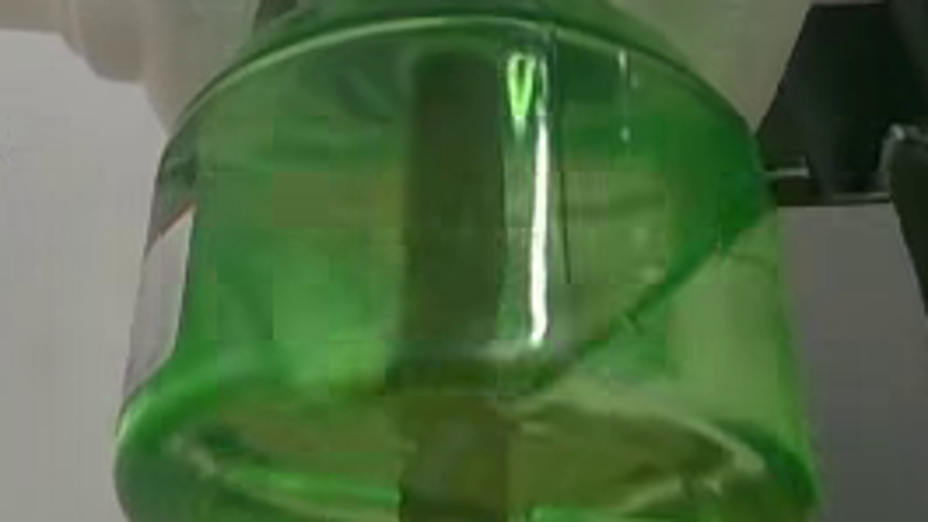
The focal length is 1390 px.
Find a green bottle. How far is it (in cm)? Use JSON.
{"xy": [464, 366], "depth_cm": 7.9}
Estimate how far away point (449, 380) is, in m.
0.08
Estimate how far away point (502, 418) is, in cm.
8.0
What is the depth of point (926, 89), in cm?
14.4
